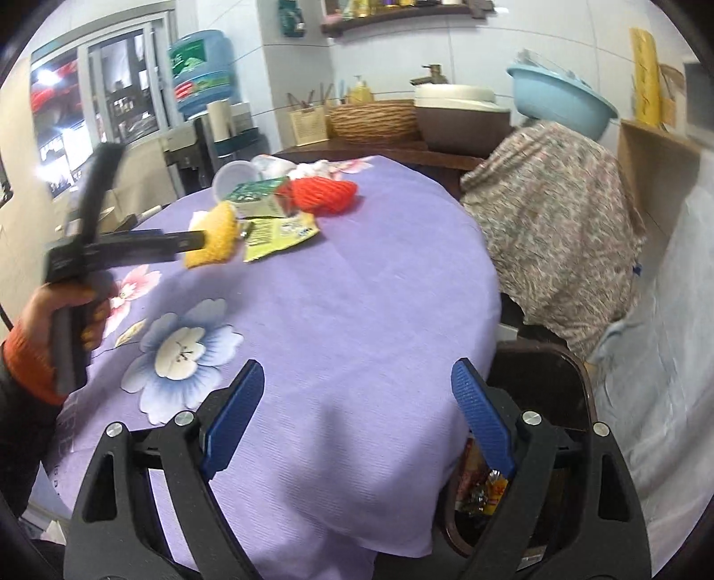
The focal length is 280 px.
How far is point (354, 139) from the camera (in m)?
0.802
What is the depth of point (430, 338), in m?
0.188
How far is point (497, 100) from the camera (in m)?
0.763
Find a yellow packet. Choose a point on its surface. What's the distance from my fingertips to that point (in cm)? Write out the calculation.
Where the fingertips would meet: at (361, 364), depth: about 12.9 cm
Yellow packet: at (271, 234), depth: about 33.5 cm
Forward = object depth - fingertip depth = 33.5 - 12.9 = 20.6 cm
Right of the fingertips: about -11.3 cm
Down from the fingertips: about -10.6 cm
Distance = sqrt(forward^2 + right^2 + down^2) = sqrt(20.6^2 + (-11.3)^2 + (-10.6)^2) = 25.8 cm
